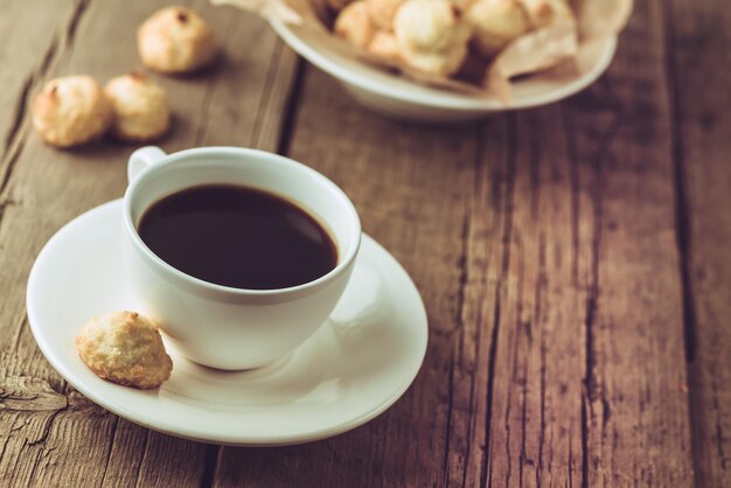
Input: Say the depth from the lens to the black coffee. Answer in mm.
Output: 504 mm or so.
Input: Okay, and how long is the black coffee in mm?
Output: 72 mm end to end.
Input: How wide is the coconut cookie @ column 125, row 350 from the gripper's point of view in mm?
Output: It measures about 34 mm.
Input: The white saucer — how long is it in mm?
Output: Maybe 141 mm.
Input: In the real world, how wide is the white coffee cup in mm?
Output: It's about 86 mm across.
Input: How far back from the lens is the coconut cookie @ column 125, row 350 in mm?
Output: Depth: 471 mm.
